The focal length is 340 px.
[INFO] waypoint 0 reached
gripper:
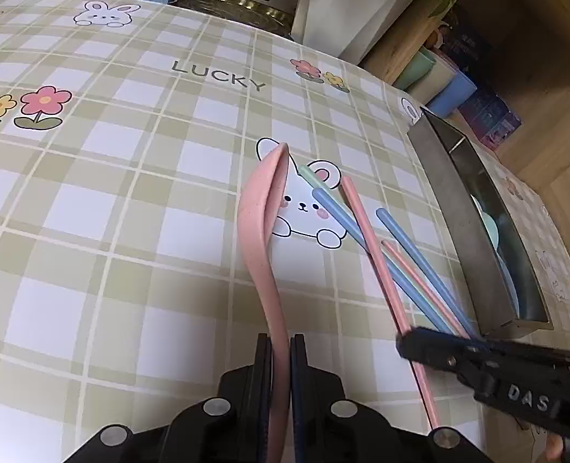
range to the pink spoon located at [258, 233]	12 cm
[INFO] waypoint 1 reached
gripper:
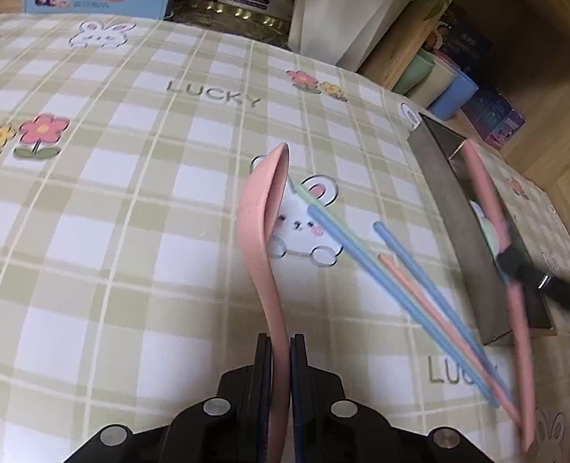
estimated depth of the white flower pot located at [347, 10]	38 cm
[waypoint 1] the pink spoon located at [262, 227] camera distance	12 cm
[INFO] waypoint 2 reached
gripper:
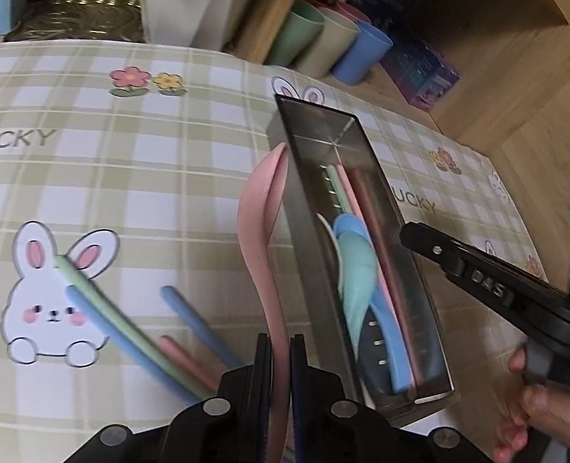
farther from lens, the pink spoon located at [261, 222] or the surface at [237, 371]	The pink spoon located at [261, 222]
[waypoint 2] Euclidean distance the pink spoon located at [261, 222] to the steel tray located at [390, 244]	18 cm
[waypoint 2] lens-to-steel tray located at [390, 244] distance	28 cm
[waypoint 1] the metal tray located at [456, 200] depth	30 cm
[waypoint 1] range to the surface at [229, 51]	37 cm
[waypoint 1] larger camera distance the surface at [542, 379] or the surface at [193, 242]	The surface at [542, 379]
